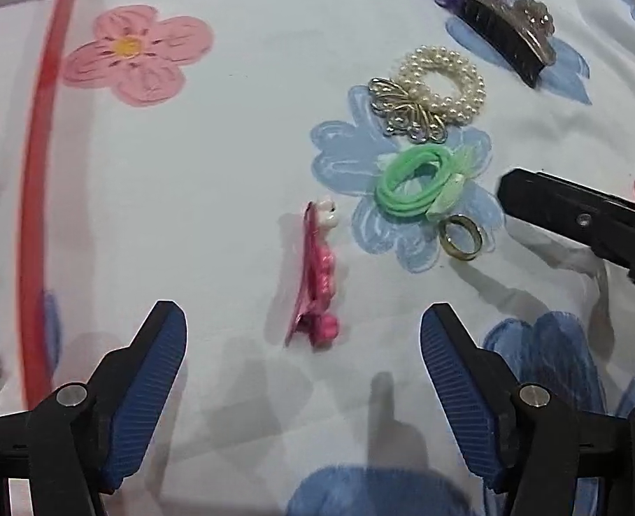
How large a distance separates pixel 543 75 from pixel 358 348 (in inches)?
10.73

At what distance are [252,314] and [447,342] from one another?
0.268 feet

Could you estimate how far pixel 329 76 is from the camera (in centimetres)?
22.1

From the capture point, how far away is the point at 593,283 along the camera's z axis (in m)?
0.210

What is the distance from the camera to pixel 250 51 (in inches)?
8.38

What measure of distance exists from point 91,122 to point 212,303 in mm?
103

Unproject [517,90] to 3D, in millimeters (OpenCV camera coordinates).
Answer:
(145, -115, 268)

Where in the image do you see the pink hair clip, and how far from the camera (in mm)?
(315, 278), 163 mm

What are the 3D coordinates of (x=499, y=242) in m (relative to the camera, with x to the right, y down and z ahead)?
(0.094, -0.006, 0.210)

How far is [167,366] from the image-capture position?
10.0cm

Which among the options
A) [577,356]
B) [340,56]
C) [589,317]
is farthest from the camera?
[340,56]

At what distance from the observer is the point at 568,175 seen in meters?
0.250

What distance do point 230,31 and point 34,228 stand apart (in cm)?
15.3

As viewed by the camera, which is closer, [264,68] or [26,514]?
[26,514]

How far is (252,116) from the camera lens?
19.7 centimetres

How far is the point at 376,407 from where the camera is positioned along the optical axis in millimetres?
152

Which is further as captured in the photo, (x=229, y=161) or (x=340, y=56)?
(x=340, y=56)

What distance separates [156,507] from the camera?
0.392 feet

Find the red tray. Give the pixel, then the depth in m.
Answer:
(44, 131), 0.154 m
